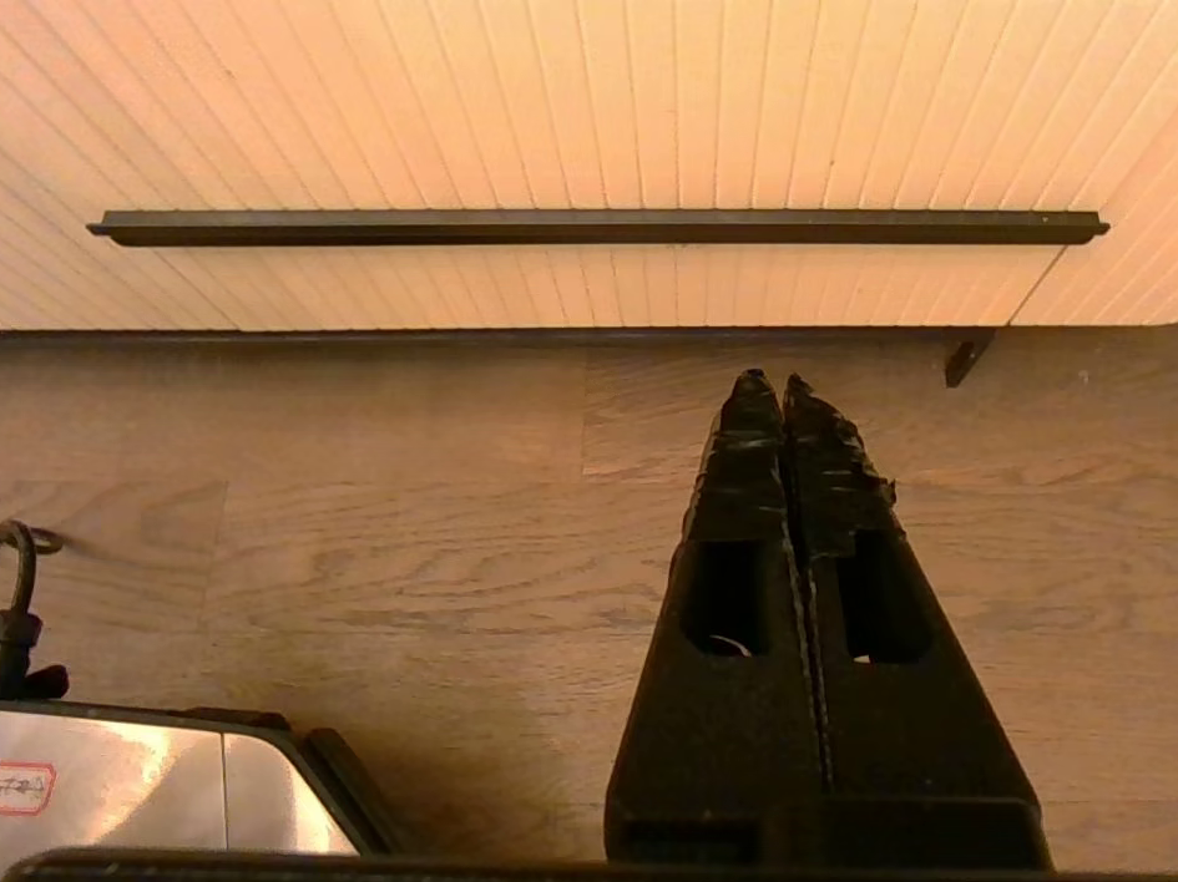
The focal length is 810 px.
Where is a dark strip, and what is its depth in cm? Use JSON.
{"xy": [597, 227], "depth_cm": 47.0}
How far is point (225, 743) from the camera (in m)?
0.401
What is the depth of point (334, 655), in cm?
66.2
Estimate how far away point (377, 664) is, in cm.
65.4
